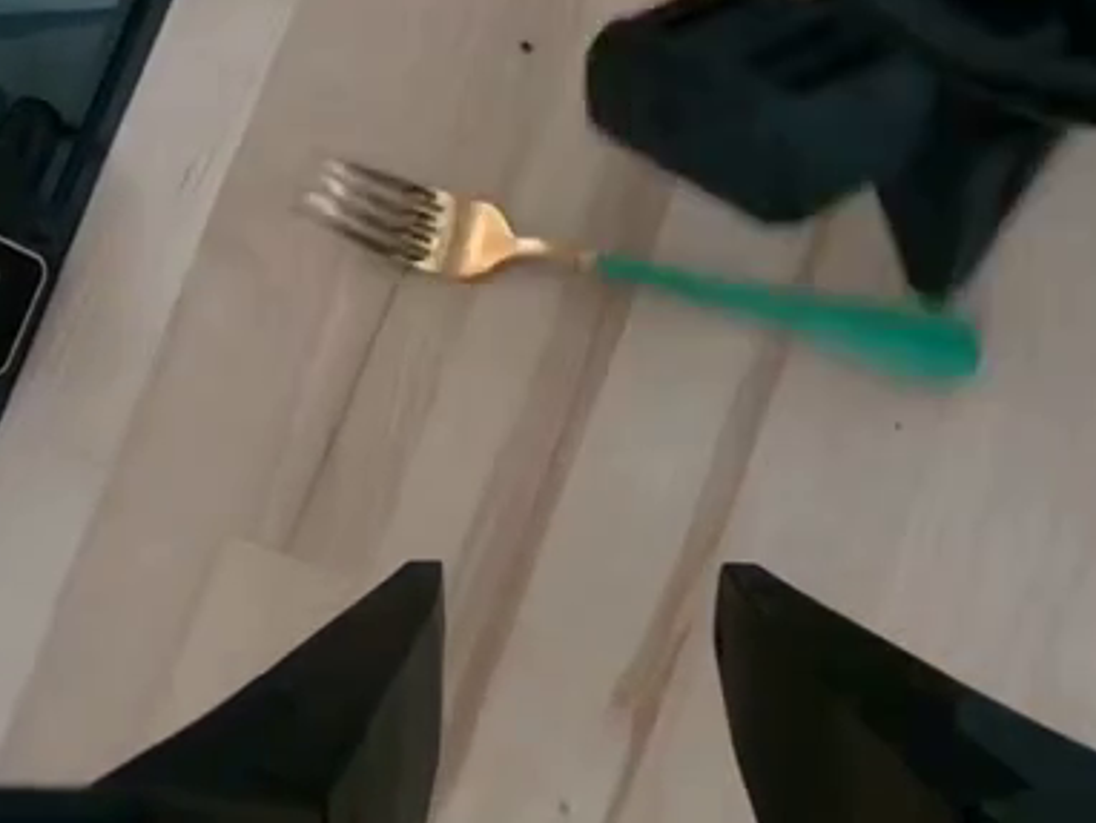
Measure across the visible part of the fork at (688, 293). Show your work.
Physical size ≈ 20.9 cm
Opposite edges: (309, 197), (976, 367)
Size in pixels = sqrt((976 - 309)^2 + (367 - 197)^2) = 688 px
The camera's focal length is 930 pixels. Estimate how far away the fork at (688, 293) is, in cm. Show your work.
Distance from the camera = focal length * physical size / size in pixels = 930 * 20.9 / 688 = 28.3 cm
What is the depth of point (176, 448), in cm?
29.9
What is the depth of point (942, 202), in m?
0.217
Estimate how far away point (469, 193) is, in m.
0.292
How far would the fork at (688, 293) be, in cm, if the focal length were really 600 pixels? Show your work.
Distance from the camera = focal length * physical size / size in pixels = 600 * 20.9 / 688 = 18.2 cm
